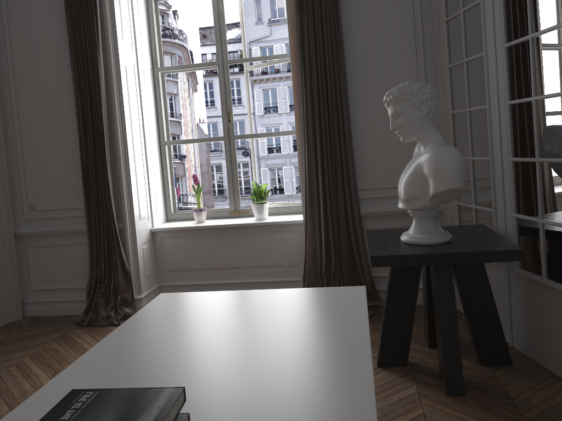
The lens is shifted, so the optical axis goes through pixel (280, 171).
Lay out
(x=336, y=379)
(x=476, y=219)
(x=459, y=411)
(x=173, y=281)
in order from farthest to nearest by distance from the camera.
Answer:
(x=173, y=281)
(x=476, y=219)
(x=459, y=411)
(x=336, y=379)

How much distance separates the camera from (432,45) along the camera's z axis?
370 cm

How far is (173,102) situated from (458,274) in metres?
5.78

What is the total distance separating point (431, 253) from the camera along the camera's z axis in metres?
2.48

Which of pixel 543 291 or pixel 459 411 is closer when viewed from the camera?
pixel 459 411

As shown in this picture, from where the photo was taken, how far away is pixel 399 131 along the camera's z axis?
9.01 feet

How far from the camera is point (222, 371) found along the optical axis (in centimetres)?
134

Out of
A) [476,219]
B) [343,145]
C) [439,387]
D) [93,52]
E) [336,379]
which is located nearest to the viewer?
[336,379]

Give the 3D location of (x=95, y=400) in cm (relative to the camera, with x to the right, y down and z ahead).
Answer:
(-39, 48, 102)

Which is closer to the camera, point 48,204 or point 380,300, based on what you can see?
point 380,300

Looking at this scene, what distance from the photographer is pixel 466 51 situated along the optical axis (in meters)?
3.27

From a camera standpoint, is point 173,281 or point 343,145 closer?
point 343,145

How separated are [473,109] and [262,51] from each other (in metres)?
4.83

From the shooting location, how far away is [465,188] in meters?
3.45

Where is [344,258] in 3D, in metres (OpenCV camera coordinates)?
(0.51, 0.69, 3.85)

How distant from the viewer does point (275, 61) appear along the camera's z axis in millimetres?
4921

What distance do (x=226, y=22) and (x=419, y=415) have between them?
647 centimetres

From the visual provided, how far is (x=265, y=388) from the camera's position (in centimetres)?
122

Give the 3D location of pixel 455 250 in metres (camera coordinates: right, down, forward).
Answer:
(0.90, 0.41, 2.50)

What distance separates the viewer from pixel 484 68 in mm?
3062

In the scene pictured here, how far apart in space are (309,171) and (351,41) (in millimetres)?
1090

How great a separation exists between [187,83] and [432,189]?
575 cm

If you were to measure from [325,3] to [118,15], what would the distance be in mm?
1811
